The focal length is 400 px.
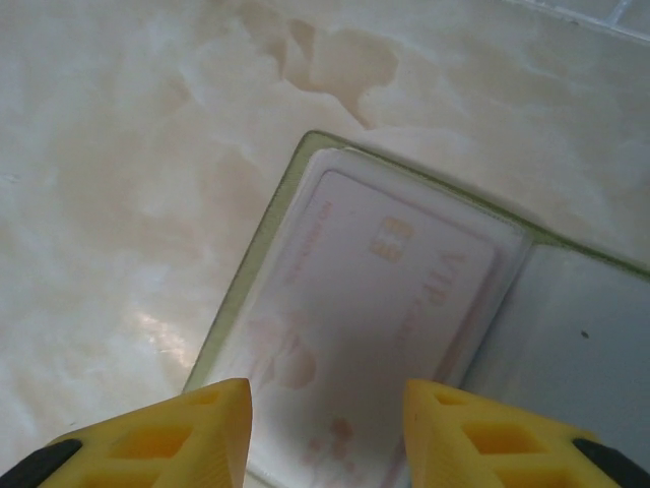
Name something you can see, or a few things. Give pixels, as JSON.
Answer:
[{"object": "pale see-through card", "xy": [376, 295]}]

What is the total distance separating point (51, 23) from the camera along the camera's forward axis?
0.15 metres

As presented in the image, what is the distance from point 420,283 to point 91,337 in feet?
0.38

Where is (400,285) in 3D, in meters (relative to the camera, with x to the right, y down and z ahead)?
(0.022, 0.011, 0.114)

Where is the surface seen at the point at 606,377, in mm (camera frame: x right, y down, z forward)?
(76, 35, 107)

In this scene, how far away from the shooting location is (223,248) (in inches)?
5.28

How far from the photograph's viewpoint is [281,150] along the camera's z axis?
0.13 metres

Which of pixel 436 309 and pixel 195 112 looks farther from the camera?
pixel 195 112

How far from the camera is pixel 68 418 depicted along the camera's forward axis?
0.457 feet

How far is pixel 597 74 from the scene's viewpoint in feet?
0.39

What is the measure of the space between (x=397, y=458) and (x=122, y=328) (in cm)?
10.0

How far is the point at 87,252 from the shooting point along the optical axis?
142mm

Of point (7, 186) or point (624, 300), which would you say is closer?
point (624, 300)

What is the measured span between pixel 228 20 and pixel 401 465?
15.3 centimetres

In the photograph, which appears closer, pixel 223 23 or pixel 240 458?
pixel 240 458

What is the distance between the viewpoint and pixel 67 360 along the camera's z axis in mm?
141

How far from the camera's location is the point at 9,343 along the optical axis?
14.5 cm

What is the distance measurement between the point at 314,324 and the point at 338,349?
0.01m
